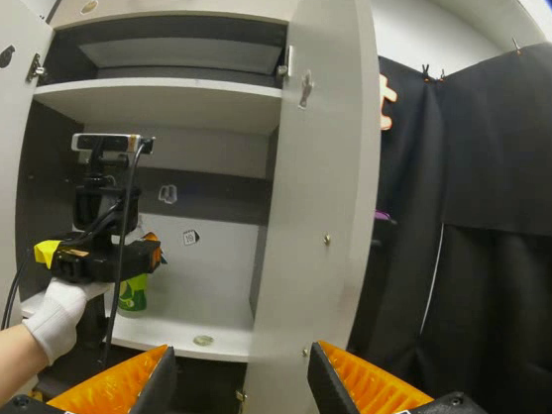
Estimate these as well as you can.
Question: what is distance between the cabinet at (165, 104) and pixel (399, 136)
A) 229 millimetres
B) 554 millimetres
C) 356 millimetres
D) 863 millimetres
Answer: D

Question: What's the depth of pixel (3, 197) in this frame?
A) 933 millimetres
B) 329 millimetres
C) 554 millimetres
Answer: B

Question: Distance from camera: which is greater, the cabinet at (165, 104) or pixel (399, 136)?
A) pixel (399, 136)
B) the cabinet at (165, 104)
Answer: A

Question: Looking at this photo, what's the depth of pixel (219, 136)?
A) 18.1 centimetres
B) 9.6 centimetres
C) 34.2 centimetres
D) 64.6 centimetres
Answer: D

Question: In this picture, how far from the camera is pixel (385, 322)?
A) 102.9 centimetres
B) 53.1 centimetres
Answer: A

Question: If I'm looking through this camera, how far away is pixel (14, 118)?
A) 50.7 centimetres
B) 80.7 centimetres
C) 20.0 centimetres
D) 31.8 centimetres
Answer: D

